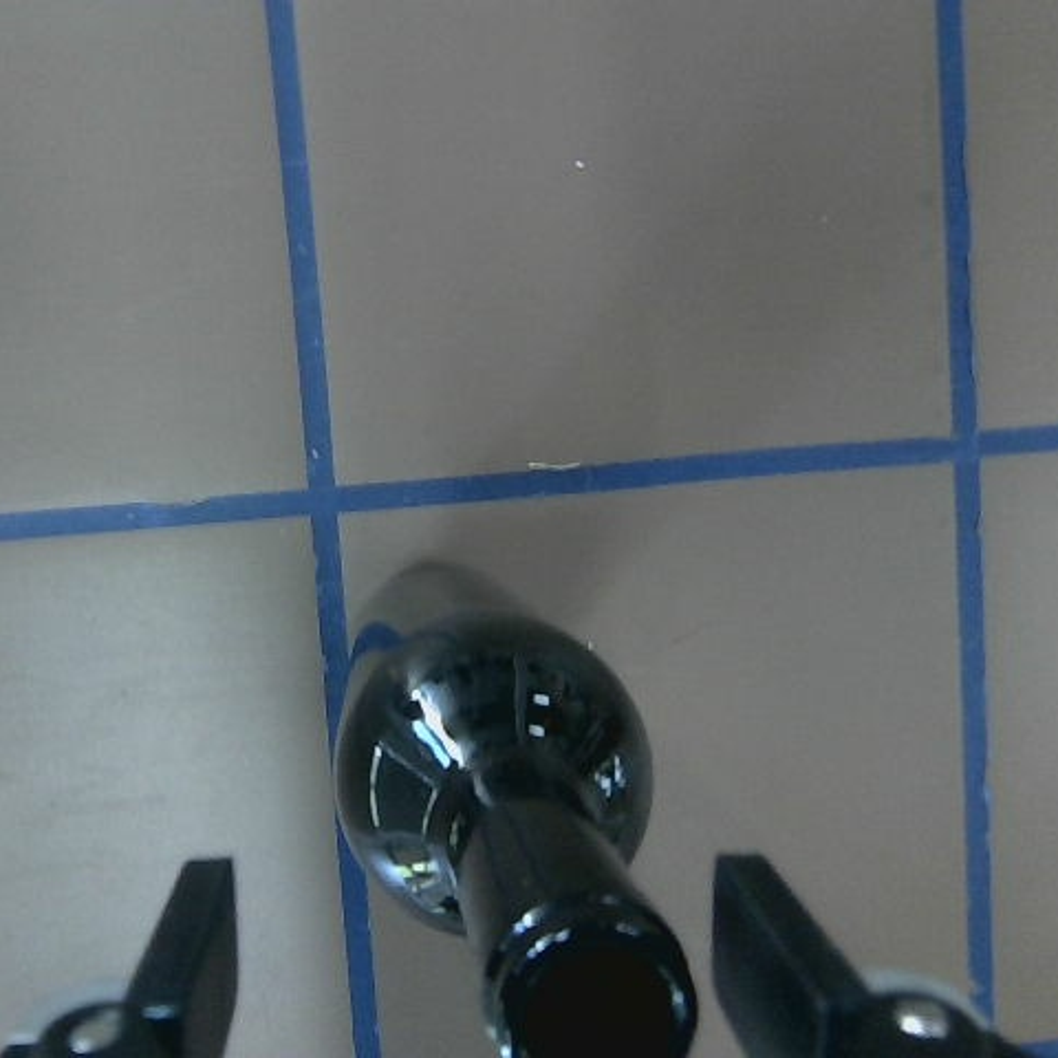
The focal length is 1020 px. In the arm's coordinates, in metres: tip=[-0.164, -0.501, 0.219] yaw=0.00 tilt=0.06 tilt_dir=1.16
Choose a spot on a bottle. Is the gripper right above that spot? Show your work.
Bottle: at (490, 739)
Where the gripper would land: (470, 898)
Gap right in the picture ~ 0.009 m
Gap up in the picture ~ 0.011 m
Picture right, in the arm's axes = (cos(yaw), sin(yaw)) = (cos(0.00), sin(0.00)) = (1.000, 0.000)
Picture up, in the arm's axes = (-sin(yaw), cos(yaw)) = (0.000, 1.000)
Move = gap right * picture right + gap up * picture up = 0.009 * (1.000, 0.000) + 0.011 * (0.000, 1.000) = (0.009, 0.011) m
Target = tip + move = (-0.164, -0.501) + (0.009, 0.011) = (-0.155, -0.490) m
Length of the move = sqrt(0.009**2 + 0.011**2) = 0.014 m
Lined up (within 0.02 m)? 0.014 < 0.02, so yes
